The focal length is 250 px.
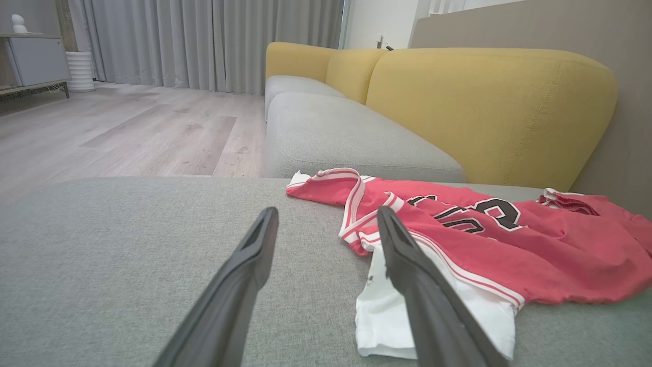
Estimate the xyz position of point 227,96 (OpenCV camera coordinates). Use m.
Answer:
(-1.187, -1.181, 2.961)

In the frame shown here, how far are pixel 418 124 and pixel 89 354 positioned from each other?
3.679 ft

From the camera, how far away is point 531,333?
196 millimetres

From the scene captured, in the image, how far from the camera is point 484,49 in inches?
32.54

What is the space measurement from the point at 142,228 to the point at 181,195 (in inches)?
3.08

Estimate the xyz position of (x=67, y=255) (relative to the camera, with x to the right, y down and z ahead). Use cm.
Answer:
(-23.2, 5.4, 21.1)

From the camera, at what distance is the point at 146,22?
274.2 cm

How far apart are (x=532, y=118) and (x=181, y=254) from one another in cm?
81.3

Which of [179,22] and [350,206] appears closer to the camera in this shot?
[350,206]

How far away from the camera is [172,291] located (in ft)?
0.627

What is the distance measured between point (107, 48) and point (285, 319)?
4051mm

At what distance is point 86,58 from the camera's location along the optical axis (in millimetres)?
2240

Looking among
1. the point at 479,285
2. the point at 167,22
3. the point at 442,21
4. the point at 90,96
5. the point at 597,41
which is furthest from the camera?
the point at 167,22

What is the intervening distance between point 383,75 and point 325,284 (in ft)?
4.687

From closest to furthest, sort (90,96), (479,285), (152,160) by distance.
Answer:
1. (479,285)
2. (152,160)
3. (90,96)

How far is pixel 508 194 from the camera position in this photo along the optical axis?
0.473m

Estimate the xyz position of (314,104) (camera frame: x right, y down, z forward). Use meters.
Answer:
(-0.054, -0.402, 1.099)

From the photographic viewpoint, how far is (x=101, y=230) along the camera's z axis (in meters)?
0.245

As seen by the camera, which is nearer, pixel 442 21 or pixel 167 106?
pixel 442 21

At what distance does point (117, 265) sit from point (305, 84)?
1978 millimetres

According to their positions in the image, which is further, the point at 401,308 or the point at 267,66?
the point at 267,66

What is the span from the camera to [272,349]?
6.42 inches

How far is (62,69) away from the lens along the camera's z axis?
1.940m
